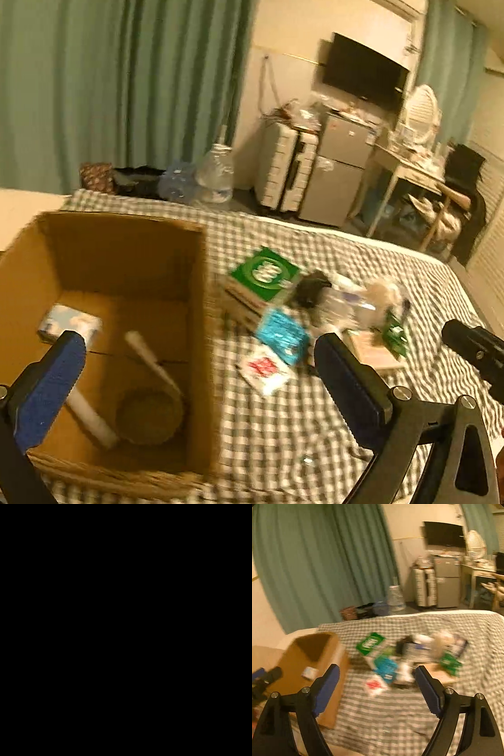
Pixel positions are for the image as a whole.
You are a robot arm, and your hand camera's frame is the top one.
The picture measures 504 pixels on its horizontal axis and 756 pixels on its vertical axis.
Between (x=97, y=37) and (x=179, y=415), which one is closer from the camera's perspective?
(x=179, y=415)

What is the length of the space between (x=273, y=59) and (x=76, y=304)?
2017 millimetres

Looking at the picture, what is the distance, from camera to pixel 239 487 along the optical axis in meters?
0.227

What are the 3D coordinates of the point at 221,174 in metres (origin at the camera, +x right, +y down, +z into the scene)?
(-0.169, -0.458, 1.594)

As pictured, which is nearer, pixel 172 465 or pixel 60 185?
pixel 172 465

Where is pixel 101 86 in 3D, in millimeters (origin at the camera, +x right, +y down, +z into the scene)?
(-938, -1114, 1400)

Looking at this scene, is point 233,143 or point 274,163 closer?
point 274,163

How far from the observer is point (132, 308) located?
36.4cm

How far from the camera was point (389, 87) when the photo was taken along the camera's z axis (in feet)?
5.712

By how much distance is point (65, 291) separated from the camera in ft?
1.132

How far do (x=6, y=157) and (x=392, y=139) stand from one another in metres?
2.403

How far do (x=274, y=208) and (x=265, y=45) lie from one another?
1212mm

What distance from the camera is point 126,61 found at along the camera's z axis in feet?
4.876

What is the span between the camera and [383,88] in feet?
5.729

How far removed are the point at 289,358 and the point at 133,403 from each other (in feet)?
0.732

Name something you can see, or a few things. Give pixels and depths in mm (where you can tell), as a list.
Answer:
- open brown cardboard box [101, 307]: 349 mm
- grey-and-white checked cloth [300, 433]: 296 mm
- green curtain [83, 62]

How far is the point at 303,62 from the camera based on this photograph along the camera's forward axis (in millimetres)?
1675

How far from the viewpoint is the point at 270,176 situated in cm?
178.0
